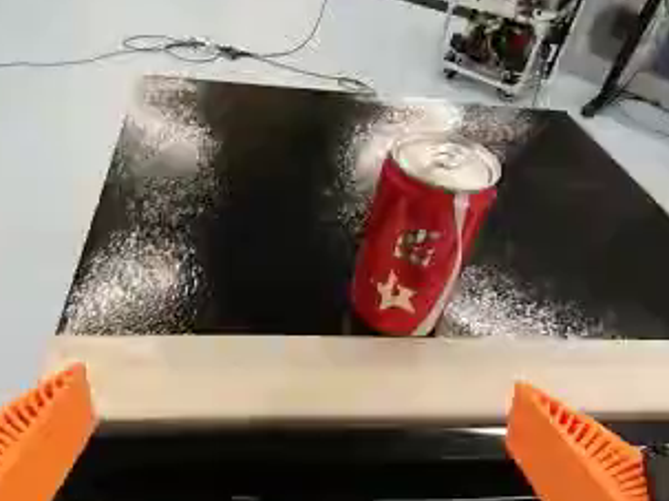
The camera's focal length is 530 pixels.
(1) What's nearer the camera in this picture, the pale strip seen at (149,380) or the red can seen at (433,193)?
Solution: the red can
(2) Can the hand, opened 3 centimetres, get around the red can seen at (433,193)? (Y/N)
Solution: N
(3) Please determine how far apart the pale strip seen at (149,380) and the red can seen at (433,193) are.
Solution: 17.2 centimetres
